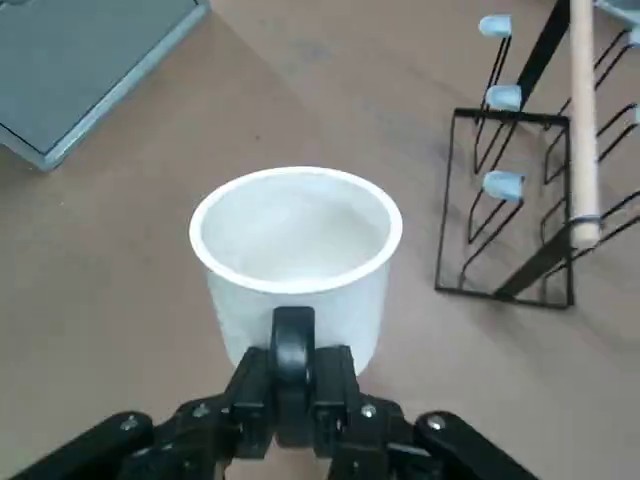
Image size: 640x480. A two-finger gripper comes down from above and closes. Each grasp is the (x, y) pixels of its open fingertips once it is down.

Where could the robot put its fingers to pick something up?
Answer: [[474, 186], [516, 224]]

